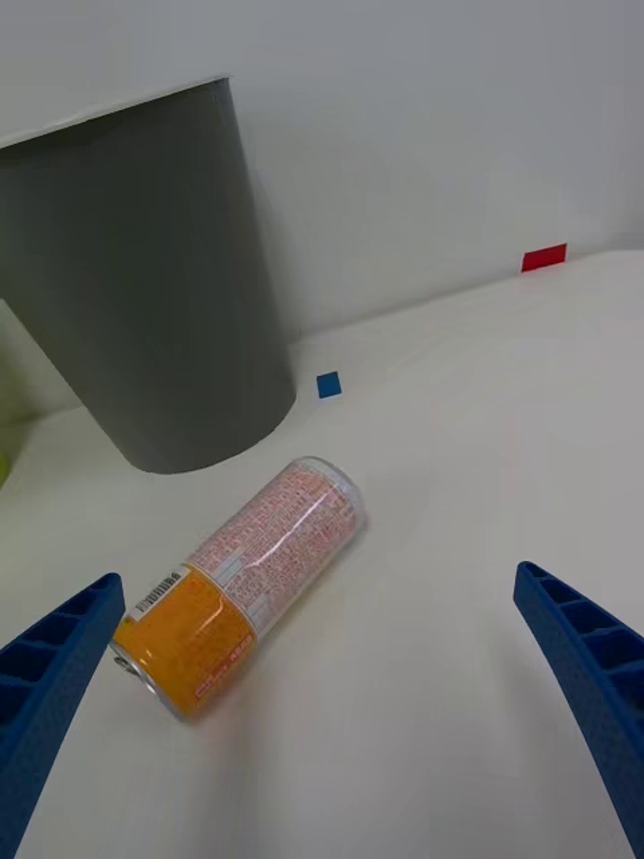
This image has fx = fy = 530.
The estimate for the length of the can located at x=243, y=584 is 13.2 cm.
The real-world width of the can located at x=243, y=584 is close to 5.0 cm.
